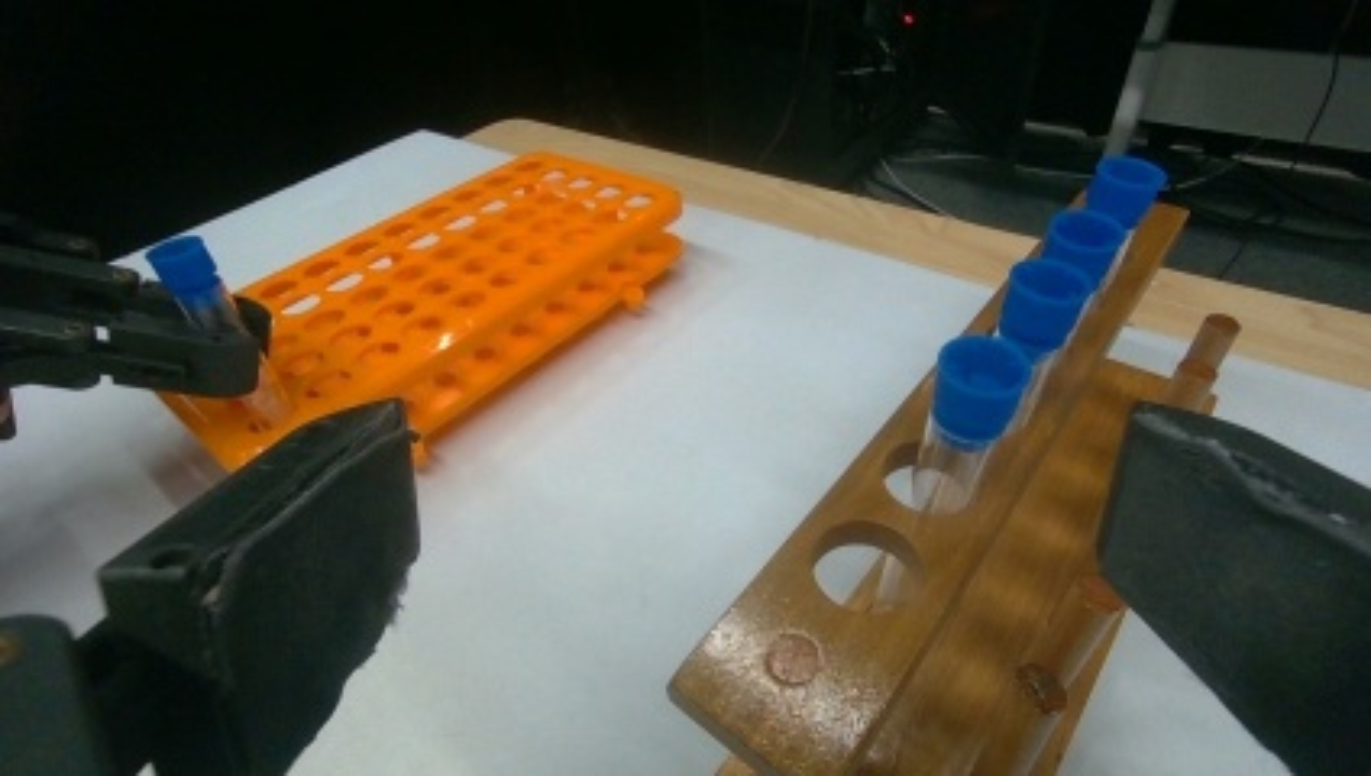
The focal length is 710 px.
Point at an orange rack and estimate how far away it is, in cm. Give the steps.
Position in the image: (425, 308)
Edges: (201, 439), (678, 200)
Size in pixels = sqrt((678 - 201)**2 + (439 - 200)**2) = 534 px
True size ~ 23.6 cm
Distance = focal length * true size / size in pixels = 710 * 23.6 / 534 = 31.4 cm
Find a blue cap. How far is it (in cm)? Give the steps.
Position in the image: (984, 363)
Edges: (955, 439), (995, 337)
Size in pixels = sqrt((995 - 955)**2 + (439 - 337)**2) = 110 px
True size ~ 2.1 cm
Distance = focal length * true size / size in pixels = 710 * 2.1 / 110 = 13.6 cm
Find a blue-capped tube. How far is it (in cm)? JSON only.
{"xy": [182, 263], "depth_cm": 21.3}
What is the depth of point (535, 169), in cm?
42.1
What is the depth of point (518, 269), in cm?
32.5
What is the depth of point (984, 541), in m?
0.150
